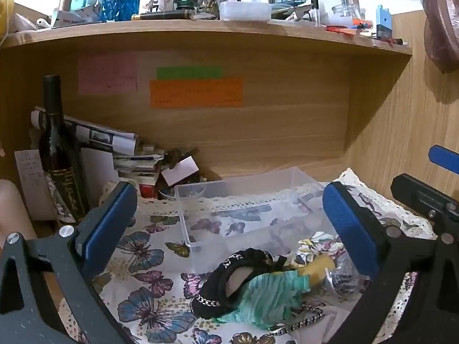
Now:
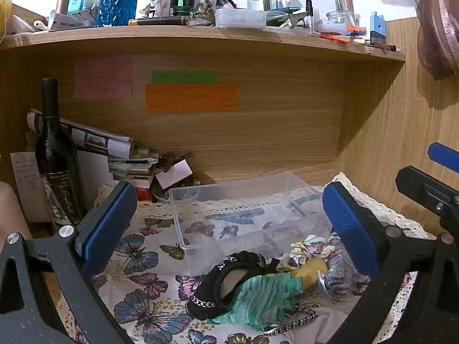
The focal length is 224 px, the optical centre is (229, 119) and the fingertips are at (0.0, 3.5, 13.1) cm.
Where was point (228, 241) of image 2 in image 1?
[234, 238]
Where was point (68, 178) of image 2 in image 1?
[72, 175]
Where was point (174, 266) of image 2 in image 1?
[180, 264]
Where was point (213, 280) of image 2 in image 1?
[218, 278]
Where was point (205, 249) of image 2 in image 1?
[211, 246]
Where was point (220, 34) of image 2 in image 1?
[224, 28]
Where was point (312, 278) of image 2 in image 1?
[319, 276]
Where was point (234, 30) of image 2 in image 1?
[239, 23]
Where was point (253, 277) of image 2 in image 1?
[259, 275]
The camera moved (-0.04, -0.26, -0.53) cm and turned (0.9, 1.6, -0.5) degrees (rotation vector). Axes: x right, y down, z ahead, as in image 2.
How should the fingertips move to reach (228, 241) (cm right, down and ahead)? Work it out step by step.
In image 1: (234, 238)
Lens distortion: too large to triangulate
Depth ≈ 26.3 cm
Right of the camera ≈ -0.2 cm
Down from the camera ≈ 16.0 cm
Offset = (right, down, depth) - fingertips = (-0.2, 16.0, 26.3) - (0.0, 3.5, 13.1) = (-0.2, 12.5, 13.2) cm
Between the fingers? no
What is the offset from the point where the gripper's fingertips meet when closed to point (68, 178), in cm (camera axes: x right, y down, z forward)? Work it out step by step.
In image 1: (72, 175)
Lens distortion: too large to triangulate
Depth ≈ 25.4 cm
Right of the camera ≈ -23.3 cm
Down from the camera ≈ 8.5 cm
Offset = (right, down, depth) - fingertips = (-23.3, 8.5, 25.4) - (0.0, 3.5, 13.1) = (-23.3, 5.0, 12.3) cm
Between the fingers? no
